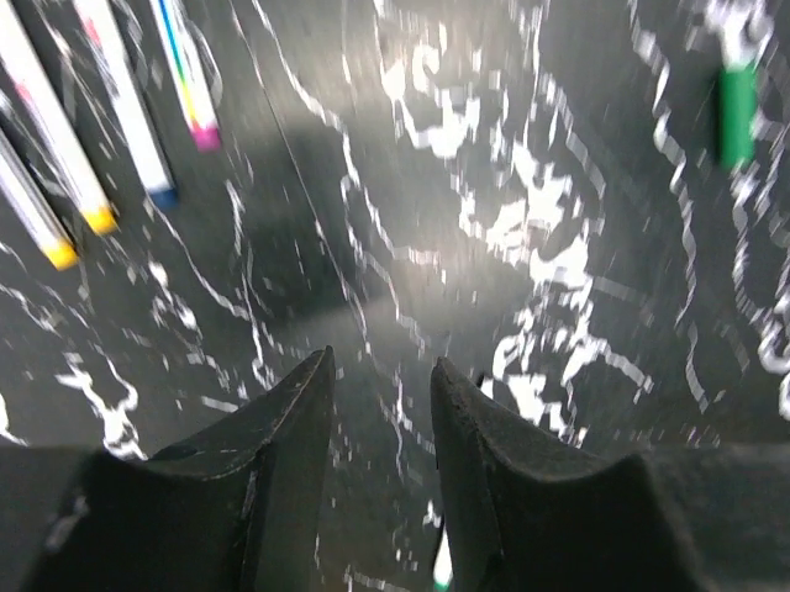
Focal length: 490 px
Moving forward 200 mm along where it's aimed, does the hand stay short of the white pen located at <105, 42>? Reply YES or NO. NO
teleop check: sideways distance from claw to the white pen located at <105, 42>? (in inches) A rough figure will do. Left: 4 in
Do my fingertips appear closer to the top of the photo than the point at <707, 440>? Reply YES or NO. YES
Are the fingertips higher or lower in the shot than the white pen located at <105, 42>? Lower
